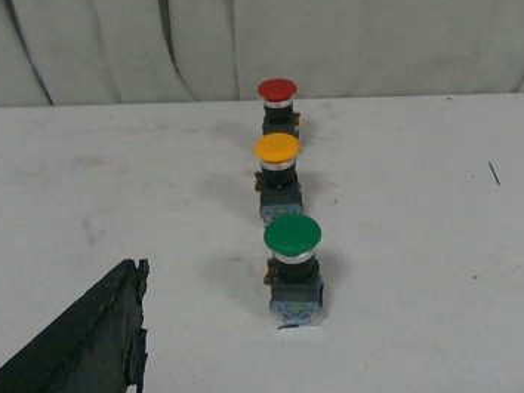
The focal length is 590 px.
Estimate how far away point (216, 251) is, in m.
0.49
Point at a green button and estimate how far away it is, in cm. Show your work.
Position in the image: (292, 235)
Edges: (264, 235), (320, 235)
Size in the image = 320 - 264 = 56 px
Actual size: about 3.7 cm
Depth = focal length * actual size / size in the image = 590 * 3.7 / 56 = 39.0 cm
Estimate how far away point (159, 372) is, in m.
0.39
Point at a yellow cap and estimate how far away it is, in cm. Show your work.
Position in the image: (276, 149)
Edges: (255, 148), (299, 148)
Size in the image = 299 - 255 = 44 px
Actual size: about 3.6 cm
Depth = focal length * actual size / size in the image = 590 * 3.6 / 44 = 48.3 cm
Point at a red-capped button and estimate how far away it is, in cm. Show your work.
Position in the image: (276, 89)
Edges: (258, 90), (295, 90)
Size in the image = 295 - 258 = 37 px
Actual size: about 3.6 cm
Depth = focal length * actual size / size in the image = 590 * 3.6 / 37 = 57.4 cm
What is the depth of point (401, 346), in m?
0.40
